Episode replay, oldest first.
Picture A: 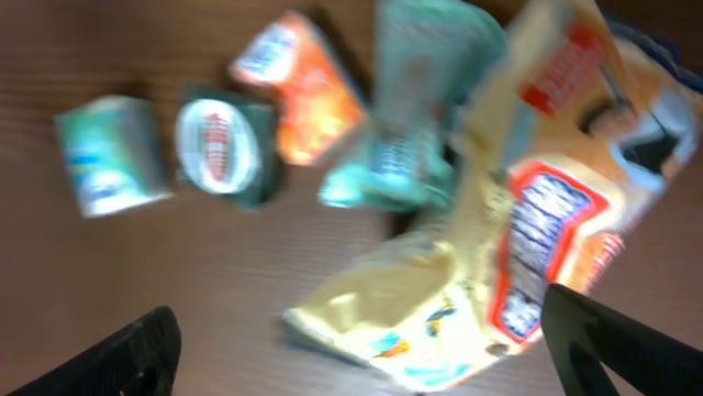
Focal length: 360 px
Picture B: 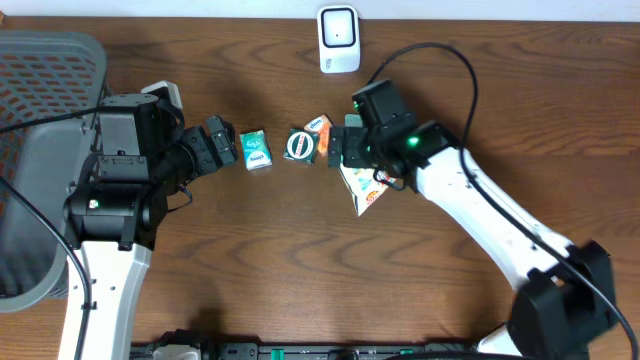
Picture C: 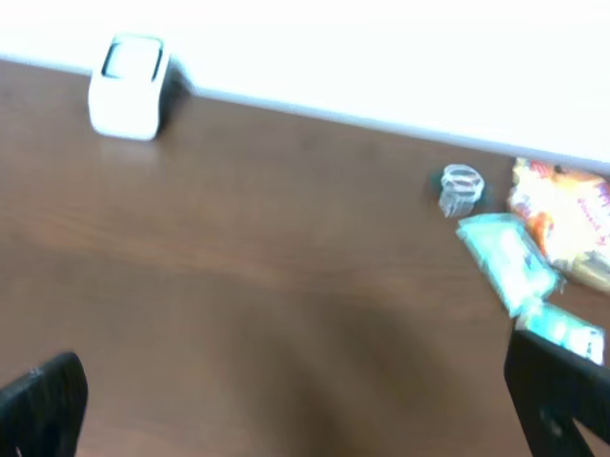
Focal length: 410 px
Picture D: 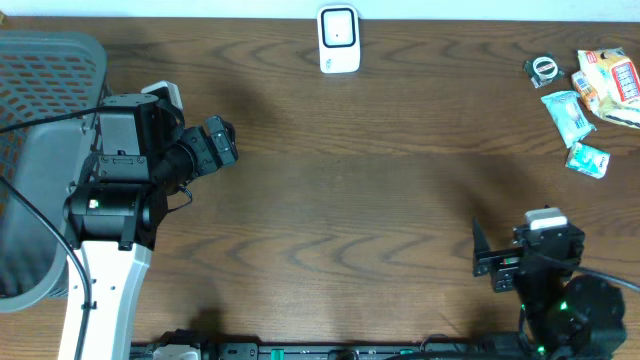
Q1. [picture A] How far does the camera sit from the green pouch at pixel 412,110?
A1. 17.6 cm

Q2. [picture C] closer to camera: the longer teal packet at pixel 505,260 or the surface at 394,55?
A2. The longer teal packet at pixel 505,260

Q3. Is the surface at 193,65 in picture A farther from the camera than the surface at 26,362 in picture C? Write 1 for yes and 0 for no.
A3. 0

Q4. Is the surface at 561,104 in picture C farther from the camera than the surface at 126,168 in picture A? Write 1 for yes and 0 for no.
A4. 1

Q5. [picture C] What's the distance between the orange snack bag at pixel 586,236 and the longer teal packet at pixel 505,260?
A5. 13.2 cm

